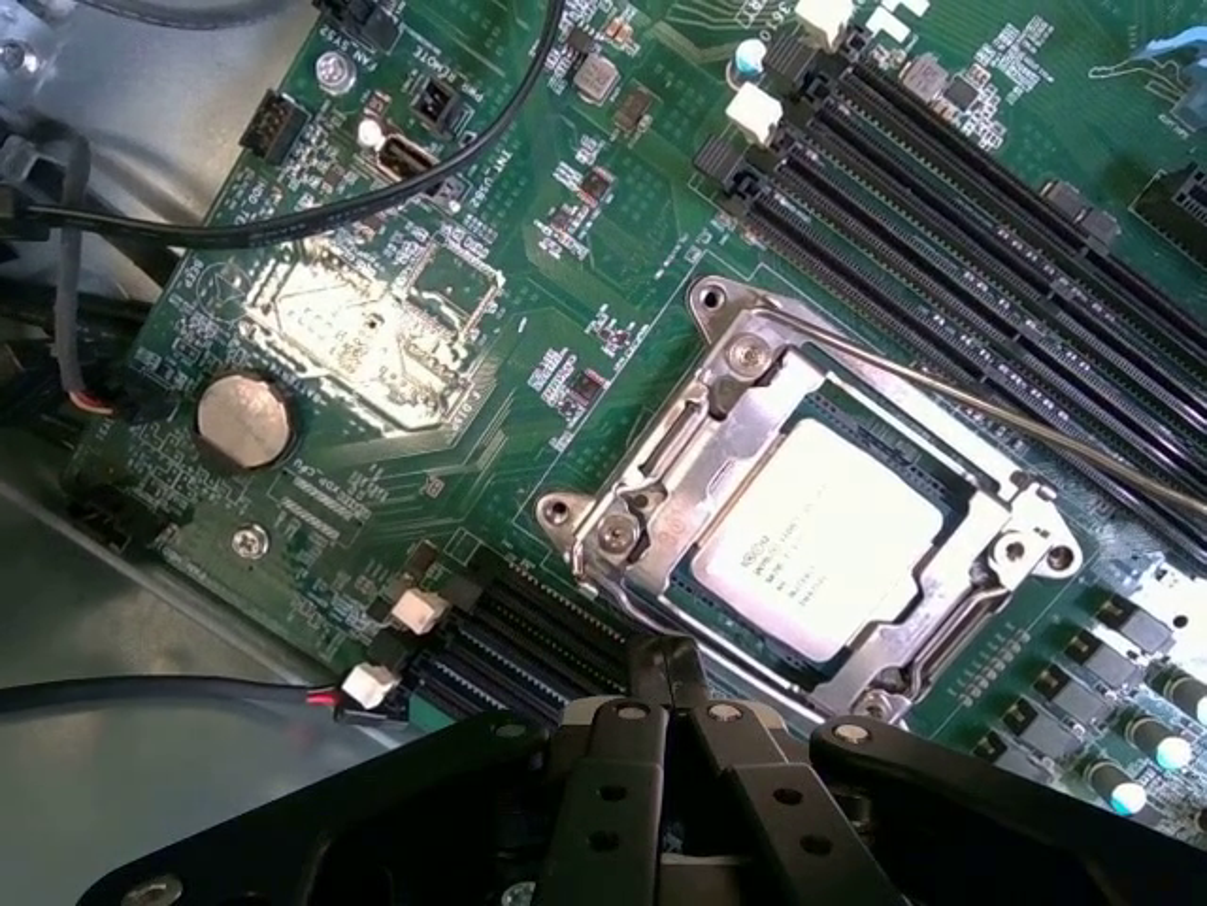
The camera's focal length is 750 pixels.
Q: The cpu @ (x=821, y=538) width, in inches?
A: about 1.7 inches
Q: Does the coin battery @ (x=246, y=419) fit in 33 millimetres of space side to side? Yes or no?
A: yes
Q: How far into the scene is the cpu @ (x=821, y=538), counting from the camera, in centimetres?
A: about 15.3 centimetres
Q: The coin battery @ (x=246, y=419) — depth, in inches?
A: about 6.2 inches
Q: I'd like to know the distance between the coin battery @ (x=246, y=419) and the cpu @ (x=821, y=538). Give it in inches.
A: about 4.9 inches
